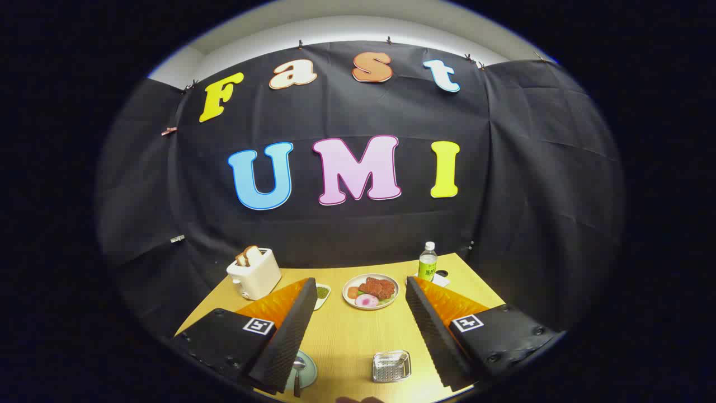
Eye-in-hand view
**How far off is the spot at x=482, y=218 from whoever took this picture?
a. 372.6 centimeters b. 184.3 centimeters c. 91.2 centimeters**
c. 91.2 centimeters

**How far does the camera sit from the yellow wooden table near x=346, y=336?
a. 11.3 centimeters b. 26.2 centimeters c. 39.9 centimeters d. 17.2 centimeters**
c. 39.9 centimeters

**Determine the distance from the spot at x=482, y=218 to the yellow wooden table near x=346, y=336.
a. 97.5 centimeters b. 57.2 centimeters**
a. 97.5 centimeters

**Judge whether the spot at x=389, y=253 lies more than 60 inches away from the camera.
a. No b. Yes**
a. No

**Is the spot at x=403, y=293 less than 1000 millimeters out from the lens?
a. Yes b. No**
a. Yes

